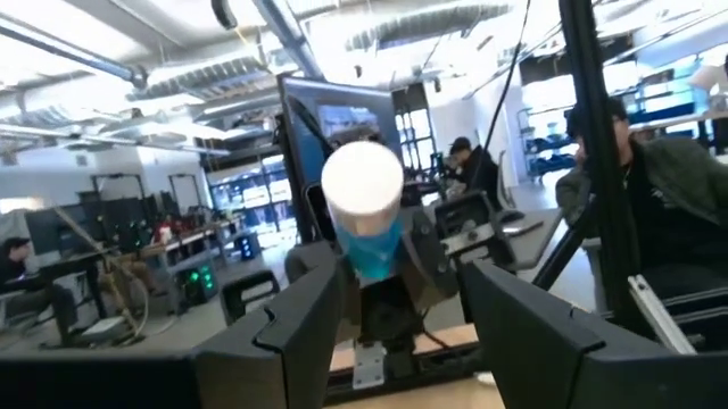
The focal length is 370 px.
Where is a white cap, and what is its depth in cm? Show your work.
Pixel: (362, 175)
Endpoints: (362, 141), (362, 235)
Apparent span = 235 - 141 = 94 px
Real span ≈ 2.8 cm
Distance = focal length · real span / apparent span = 370 · 2.8 / 94 = 11.0 cm
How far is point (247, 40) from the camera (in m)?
3.844
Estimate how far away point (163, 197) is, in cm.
502.8
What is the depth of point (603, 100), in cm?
52.7
